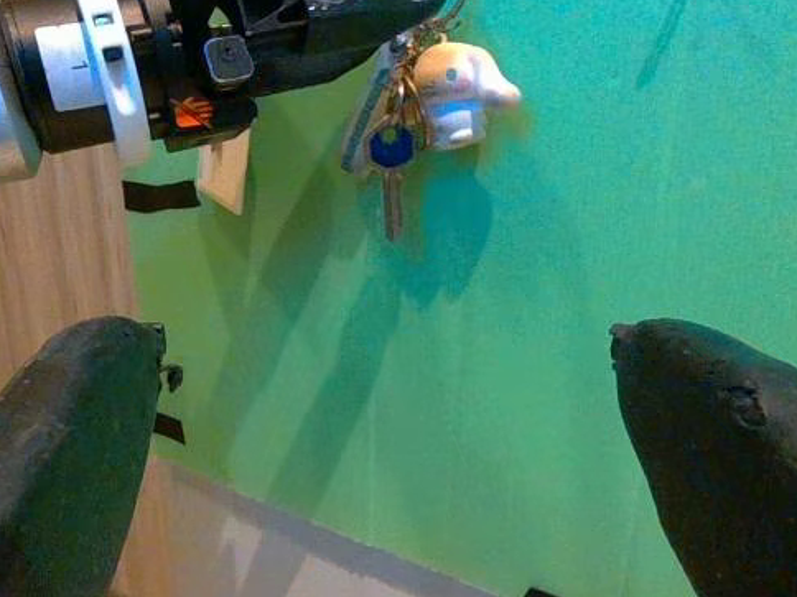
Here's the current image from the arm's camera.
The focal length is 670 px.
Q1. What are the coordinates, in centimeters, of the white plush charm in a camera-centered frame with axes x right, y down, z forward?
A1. (4.4, -7.0, 24.3)

